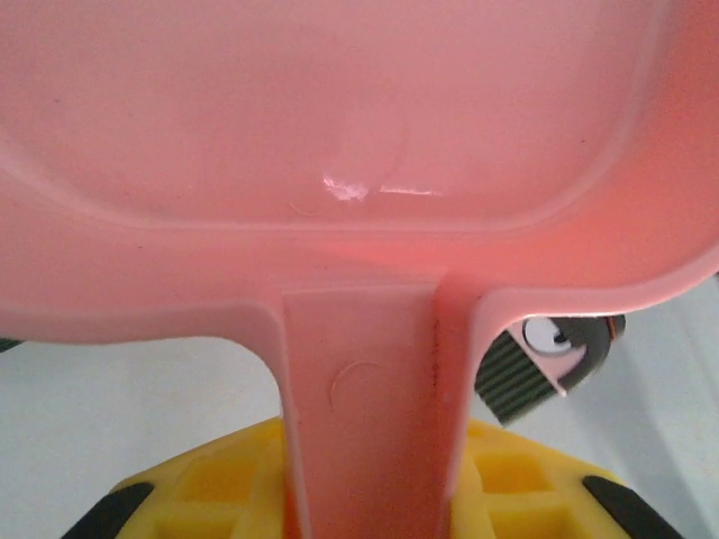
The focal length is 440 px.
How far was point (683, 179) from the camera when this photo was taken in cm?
7.6

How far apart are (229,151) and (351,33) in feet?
0.100

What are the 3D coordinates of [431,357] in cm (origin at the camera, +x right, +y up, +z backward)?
(1.0, -1.3, -6.4)

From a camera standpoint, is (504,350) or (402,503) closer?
(402,503)

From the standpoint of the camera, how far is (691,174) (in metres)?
0.075

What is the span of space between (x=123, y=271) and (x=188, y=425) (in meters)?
0.304

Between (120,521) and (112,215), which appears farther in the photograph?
(112,215)

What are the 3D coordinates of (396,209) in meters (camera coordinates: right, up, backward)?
(0.007, 0.012, -0.088)

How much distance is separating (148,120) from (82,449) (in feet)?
1.012

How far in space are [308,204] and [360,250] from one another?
1.7 centimetres

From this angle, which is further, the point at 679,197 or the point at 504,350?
the point at 504,350

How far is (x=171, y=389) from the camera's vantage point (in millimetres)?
332

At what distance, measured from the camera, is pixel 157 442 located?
1.044 ft

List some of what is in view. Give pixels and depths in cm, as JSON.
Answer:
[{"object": "pink plastic dustpan", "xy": [360, 124], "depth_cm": 8.4}]

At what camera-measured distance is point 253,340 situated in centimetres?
5.6

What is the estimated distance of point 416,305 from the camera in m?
0.064

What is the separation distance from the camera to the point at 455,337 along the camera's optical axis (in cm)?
6.1

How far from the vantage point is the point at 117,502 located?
59 millimetres
